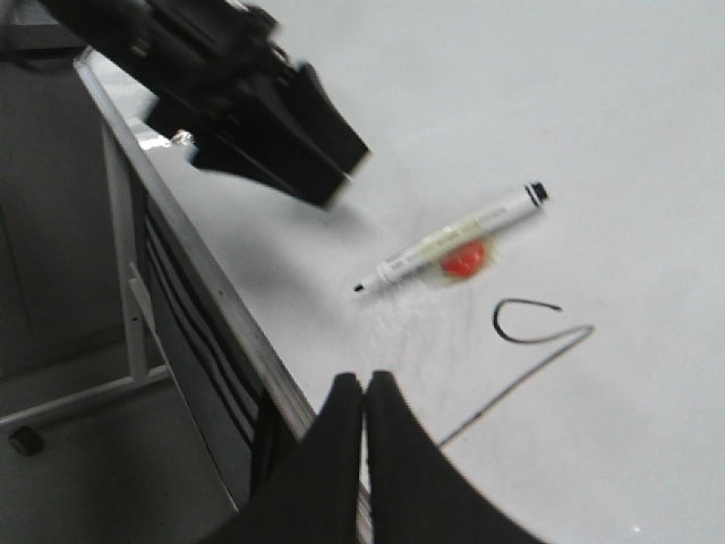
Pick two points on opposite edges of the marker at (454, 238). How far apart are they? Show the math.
True span ≈ 13.6 cm
Endpoints: (355, 290), (545, 191)
Apparent span = √((545 − 355)² + (290 − 191)²) = 214 px
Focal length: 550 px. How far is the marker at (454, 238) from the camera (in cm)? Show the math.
Depth = focal length × true span / apparent span = 550 × 13.6 / 214 = 35.0 cm
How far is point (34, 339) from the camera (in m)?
1.275
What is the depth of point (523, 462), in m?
0.302
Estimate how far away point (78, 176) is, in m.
1.060
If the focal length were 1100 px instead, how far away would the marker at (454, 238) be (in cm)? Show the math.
Depth = focal length × true span / apparent span = 1100 × 13.6 / 214 = 69.9 cm
